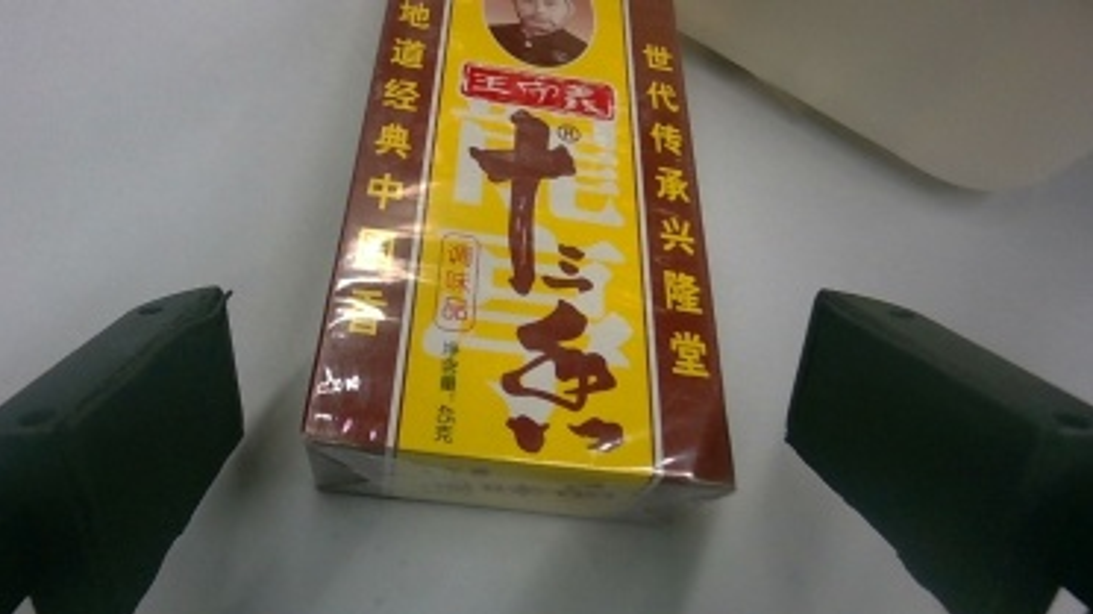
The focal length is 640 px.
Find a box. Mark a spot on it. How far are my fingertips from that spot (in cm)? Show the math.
Where the fingertips would meet: at (504, 325), depth: about 10.8 cm
Box: at (515, 392), depth: about 8.8 cm
Ahead = object depth - fingertip depth = 8.8 - 10.8 = -2.0 cm
Right of the fingertips: about 0.1 cm
Down from the fingertips: about 1.0 cm
Total distance = sqrt(ahead^2 + right^2 + down^2) = sqrt((-2.0)^2 + 0.1^2 + 1.0^2) = 2.2 cm
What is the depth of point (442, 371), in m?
0.087
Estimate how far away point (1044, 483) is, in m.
0.059
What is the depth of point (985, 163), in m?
0.141
